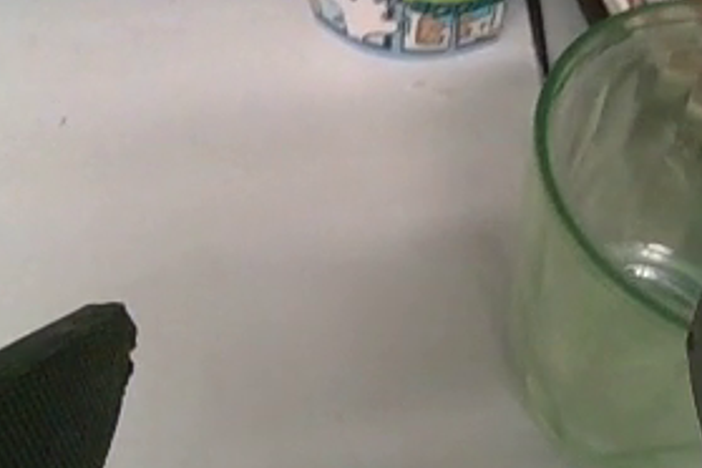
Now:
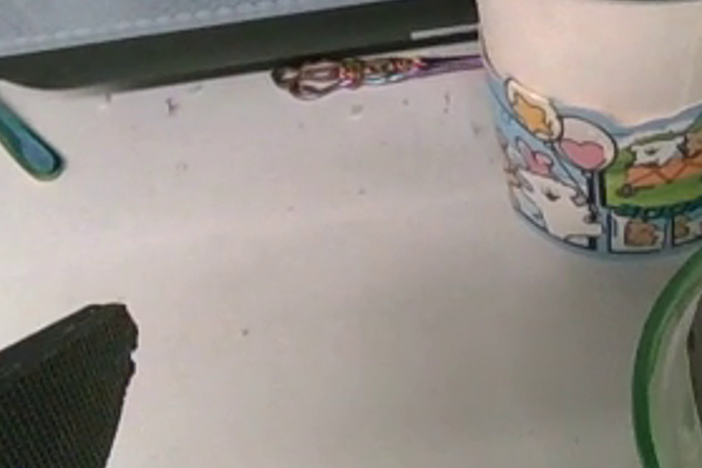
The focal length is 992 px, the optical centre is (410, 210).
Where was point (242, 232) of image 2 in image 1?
[54, 35]
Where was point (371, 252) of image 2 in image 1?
[183, 53]
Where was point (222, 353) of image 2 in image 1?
[41, 140]
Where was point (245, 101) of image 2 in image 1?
out of view
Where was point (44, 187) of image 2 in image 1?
out of view
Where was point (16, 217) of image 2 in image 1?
out of view
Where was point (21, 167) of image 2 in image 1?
out of view
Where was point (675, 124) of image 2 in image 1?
out of view
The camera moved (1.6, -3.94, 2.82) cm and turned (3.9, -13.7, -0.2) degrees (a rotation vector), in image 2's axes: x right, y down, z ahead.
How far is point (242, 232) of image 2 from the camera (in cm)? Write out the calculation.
In image 1: (54, 35)
Lens distortion: small
Corrected for the turn = (54, 35) rotated by (-3.9, 13.7, 0.2) degrees = (308, 111)
Disparity in y = 111 − 232 = -121 px
Pixels from centre = 111 − 210 = -99 px
Depth = (focal length × move down − pixels from centre × move ahead) / disparity = (992 × (-3.94) − (-99) × 2.82) / (-121) = (-3908.48 − (-279.18)) / (-121) = -3629.3 / (-121) = 30.0 cm
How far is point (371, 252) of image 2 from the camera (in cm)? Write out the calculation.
In image 1: (183, 53)
Lens distortion: small
Corrected for the turn = (183, 53) rotated by (-3.9, 13.7, 0.2) degrees = (425, 125)
Disparity in y = 125 − 252 = -127 px
Pixels from centre = 125 − 210 = -85 px
Depth = (focal length × move down − pixels from centre × move ahead) / disparity = (992 × (-3.94) − (-85) × 2.82) / (-127) = (-3908.48 − (-239.7)) / (-127) = -3668.78 / (-127) = 28.9 cm
